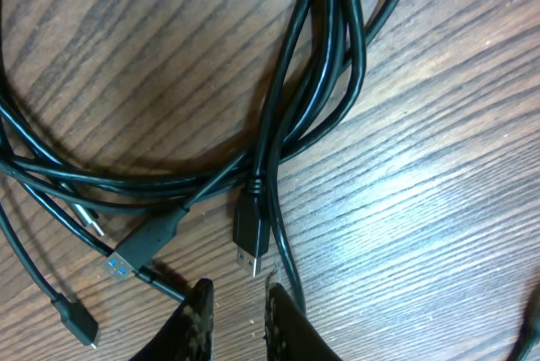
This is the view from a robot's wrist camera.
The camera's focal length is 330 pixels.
- Along the gripper's pointing direction, how far is the fingertip plane from the small plug at pixel column 77, row 320 (centimeters)? Format: JSON
- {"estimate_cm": 5.4}
- How should I move — left/right, up/down — so the gripper aims at the small plug at pixel column 77, row 320 (centimeters)? Format: JSON Count left and up as positive.
- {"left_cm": 9.0, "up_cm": -7.3}
